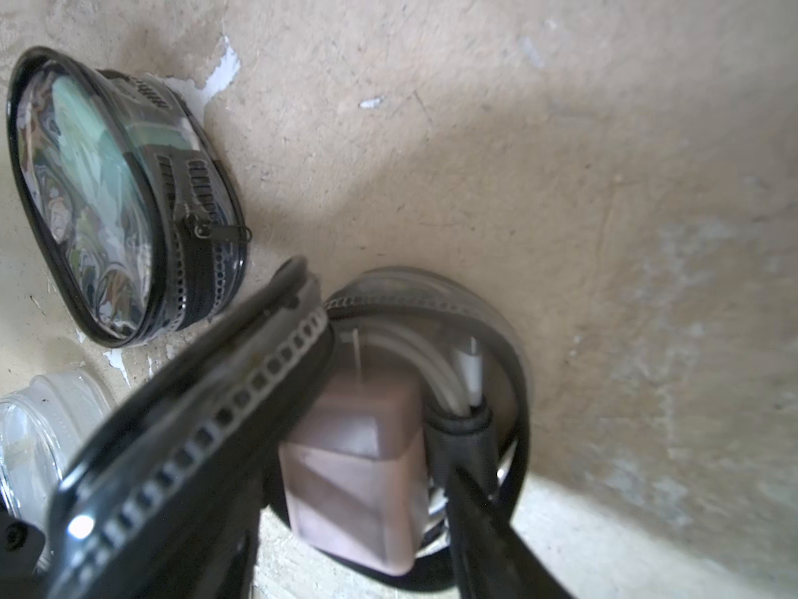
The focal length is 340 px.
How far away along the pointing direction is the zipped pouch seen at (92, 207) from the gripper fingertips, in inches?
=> 2.5 in more.
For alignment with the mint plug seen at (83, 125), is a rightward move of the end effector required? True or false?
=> False
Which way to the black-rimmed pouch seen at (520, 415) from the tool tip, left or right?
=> Right!
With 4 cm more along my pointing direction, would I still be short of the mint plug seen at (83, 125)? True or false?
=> True
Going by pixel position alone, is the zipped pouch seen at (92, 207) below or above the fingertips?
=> In the picture, the zipped pouch seen at (92, 207) is above the fingertips.
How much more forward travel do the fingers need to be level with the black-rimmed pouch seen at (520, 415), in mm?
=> Approximately 8 mm.
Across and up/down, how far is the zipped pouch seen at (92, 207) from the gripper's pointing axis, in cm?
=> You'd move 9.9 cm to the left and 6.0 cm up.
